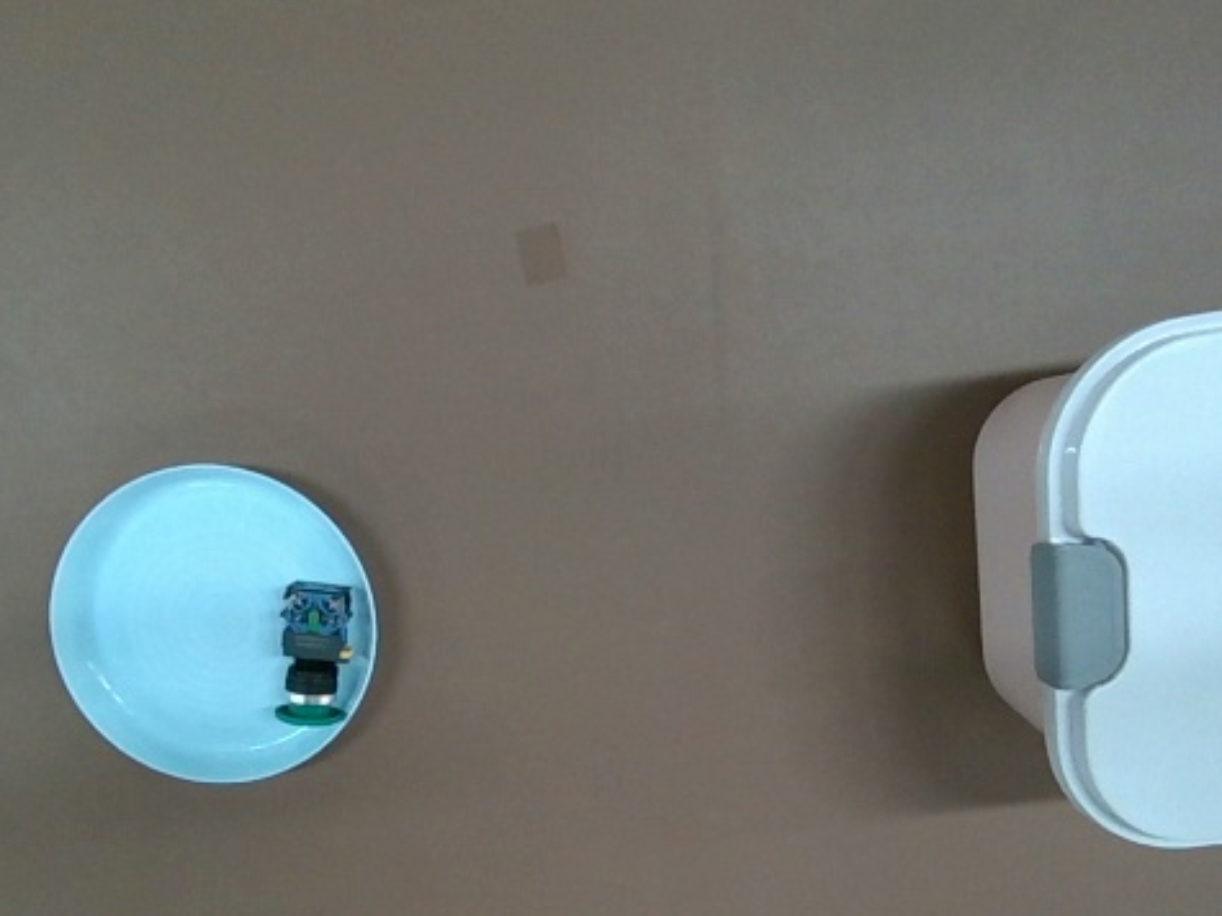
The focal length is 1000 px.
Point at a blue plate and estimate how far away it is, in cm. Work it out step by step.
Pixel: (176, 569)
Opposite edges: (50, 625), (374, 625)
Span in pixels = 374 - 50 = 324 px
True span ~ 18.4 cm
Distance from the camera = focal length * true span / span in pixels = 1000 * 18.4 / 324 = 56.8 cm
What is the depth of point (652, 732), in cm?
59.3
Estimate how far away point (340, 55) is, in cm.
52.9
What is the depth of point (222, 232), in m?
0.544
